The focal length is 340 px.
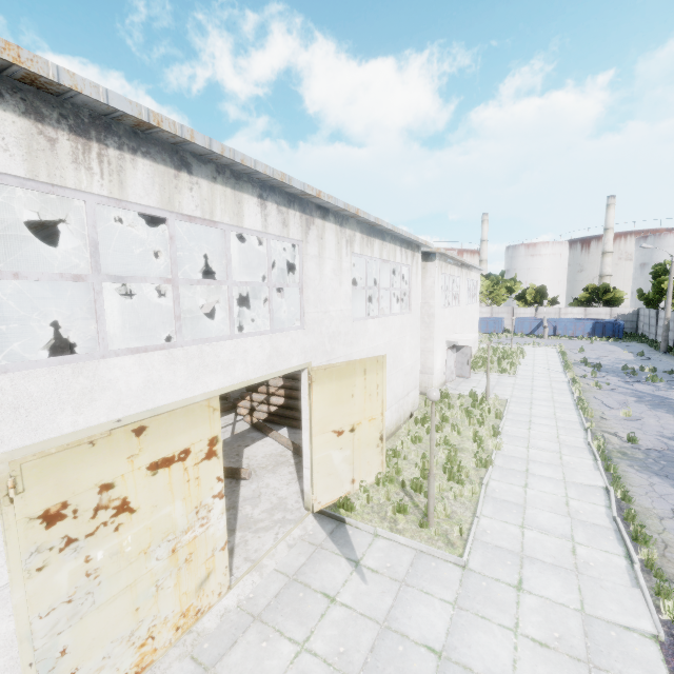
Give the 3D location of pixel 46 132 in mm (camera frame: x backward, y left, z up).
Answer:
(-3789, 3262, 2303)

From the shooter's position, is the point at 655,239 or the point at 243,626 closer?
the point at 243,626

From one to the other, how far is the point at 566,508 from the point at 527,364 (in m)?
20.7

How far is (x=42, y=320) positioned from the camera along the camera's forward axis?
16688mm

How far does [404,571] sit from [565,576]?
321cm

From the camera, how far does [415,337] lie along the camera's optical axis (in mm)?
15766

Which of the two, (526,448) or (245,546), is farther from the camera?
(526,448)

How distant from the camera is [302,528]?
8.27 meters

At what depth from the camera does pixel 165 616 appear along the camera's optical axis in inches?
209

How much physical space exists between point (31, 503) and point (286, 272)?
55.9ft

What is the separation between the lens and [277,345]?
736 centimetres

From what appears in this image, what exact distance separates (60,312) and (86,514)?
17405mm

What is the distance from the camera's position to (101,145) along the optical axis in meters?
4.26

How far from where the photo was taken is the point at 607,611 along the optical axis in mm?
6012

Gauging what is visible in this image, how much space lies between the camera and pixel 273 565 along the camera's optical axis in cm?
720

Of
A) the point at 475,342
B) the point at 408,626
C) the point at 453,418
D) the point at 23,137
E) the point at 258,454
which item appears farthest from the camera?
the point at 475,342

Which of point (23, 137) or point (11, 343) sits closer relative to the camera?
point (23, 137)

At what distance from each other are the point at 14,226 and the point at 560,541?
65.5 ft

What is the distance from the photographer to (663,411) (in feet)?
53.3

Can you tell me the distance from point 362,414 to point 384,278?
8989 millimetres

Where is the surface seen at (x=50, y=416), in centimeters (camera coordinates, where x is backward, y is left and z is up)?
(-394, 335, -93)

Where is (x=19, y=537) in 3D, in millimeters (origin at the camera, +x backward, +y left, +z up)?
(-3725, 3509, -2217)

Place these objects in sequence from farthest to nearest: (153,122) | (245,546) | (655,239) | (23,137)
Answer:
(655,239) > (245,546) > (153,122) > (23,137)
